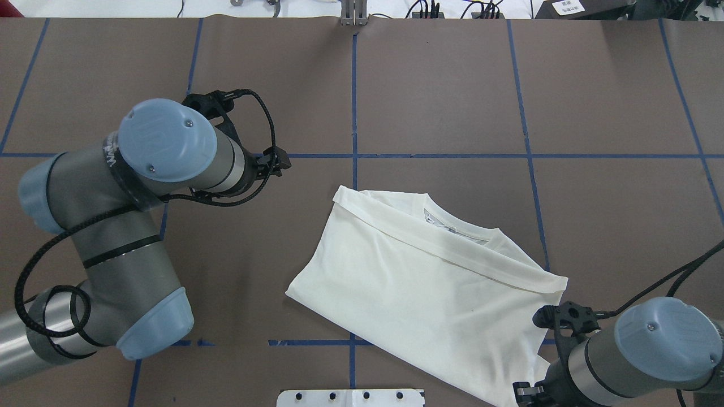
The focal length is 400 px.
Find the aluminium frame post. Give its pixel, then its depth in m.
(354, 12), 0.990 m
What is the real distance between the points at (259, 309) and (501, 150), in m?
0.632
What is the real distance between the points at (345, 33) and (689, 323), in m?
0.923
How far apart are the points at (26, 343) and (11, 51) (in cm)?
95.7
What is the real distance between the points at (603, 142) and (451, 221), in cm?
42.4
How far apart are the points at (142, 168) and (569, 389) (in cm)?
54.5
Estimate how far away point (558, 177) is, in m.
0.889
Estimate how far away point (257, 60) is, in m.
0.986
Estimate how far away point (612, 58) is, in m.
1.005
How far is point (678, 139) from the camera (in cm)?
93.0
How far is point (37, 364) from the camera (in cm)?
39.9
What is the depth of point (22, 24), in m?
1.029
